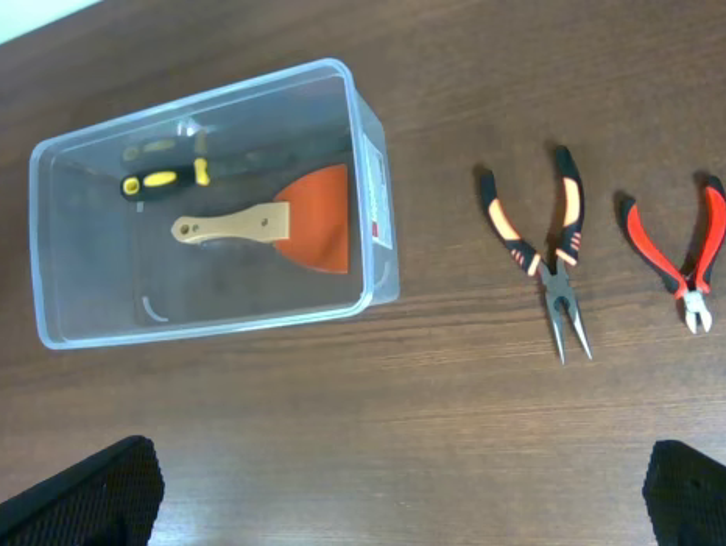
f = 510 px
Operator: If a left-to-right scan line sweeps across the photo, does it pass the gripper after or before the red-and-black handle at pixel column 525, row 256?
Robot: before
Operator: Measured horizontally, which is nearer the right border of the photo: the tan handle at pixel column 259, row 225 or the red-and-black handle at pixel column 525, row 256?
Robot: the red-and-black handle
